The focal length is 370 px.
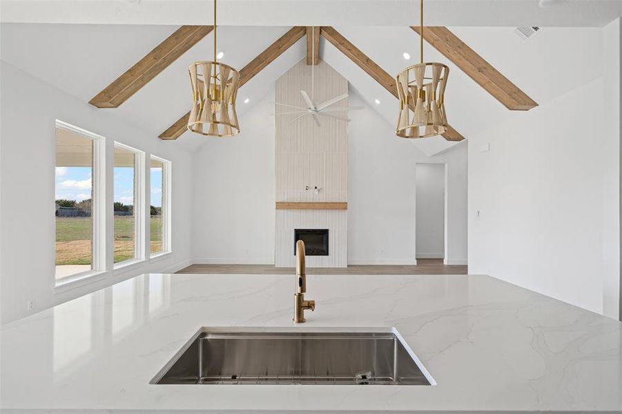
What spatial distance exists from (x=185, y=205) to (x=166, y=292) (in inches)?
243

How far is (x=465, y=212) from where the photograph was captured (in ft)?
25.4

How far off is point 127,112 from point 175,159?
6.81ft

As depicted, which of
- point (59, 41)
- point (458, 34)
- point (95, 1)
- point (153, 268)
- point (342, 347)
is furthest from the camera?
point (153, 268)

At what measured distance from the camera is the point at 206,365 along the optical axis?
3.91 ft

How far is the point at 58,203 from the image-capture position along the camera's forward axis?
384 cm

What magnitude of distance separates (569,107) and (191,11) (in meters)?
3.71

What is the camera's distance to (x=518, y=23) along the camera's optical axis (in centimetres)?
254

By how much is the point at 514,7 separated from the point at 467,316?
2.05 metres

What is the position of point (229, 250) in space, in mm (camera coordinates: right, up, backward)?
(-1733, -932, -7957)

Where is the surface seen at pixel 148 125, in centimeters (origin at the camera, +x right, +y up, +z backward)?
(-243, 122, -559)

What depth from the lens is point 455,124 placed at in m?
6.04

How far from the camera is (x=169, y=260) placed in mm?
6762

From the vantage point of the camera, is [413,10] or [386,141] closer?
[413,10]

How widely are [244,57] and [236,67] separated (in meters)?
0.20

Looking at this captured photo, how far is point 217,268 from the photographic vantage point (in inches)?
289

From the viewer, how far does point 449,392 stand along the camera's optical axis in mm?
800

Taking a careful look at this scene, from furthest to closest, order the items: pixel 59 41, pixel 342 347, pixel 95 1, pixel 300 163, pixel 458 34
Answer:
pixel 300 163 > pixel 458 34 > pixel 59 41 > pixel 95 1 > pixel 342 347

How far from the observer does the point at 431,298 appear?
158 centimetres

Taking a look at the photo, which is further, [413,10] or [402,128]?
[413,10]

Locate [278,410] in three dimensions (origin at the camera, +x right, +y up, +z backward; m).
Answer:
(-0.06, -0.40, -0.73)

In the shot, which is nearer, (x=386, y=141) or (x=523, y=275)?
(x=523, y=275)

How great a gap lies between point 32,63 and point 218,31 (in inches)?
82.4
